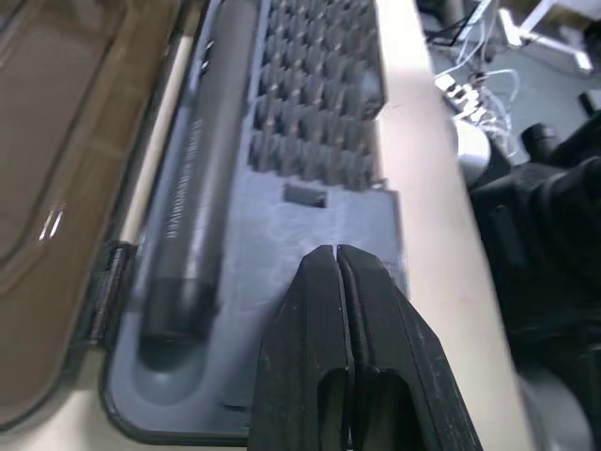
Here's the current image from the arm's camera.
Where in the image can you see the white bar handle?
white bar handle not visible
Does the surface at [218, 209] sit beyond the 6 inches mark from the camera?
nope
